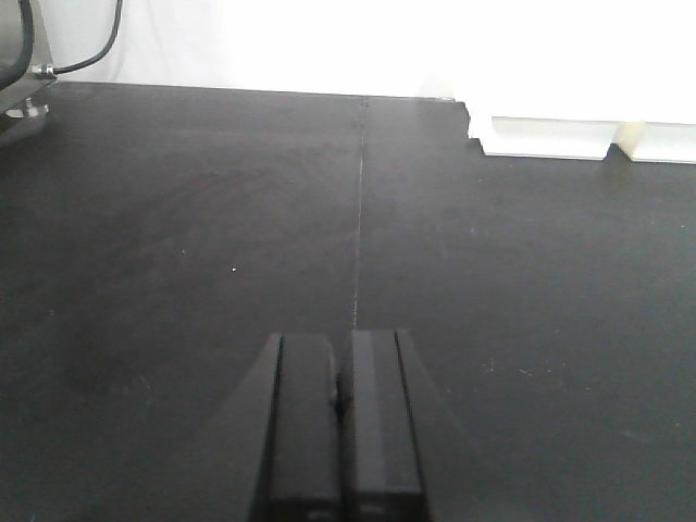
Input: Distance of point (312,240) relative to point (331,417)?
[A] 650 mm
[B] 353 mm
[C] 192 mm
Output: B
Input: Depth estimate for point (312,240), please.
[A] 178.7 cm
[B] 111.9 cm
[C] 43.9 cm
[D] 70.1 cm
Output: C
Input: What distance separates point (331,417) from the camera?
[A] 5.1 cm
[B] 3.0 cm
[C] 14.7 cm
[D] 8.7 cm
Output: D
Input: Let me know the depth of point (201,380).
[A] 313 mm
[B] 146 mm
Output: A
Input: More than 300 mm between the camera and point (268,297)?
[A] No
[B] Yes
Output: B
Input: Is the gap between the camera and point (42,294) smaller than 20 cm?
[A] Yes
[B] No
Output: B
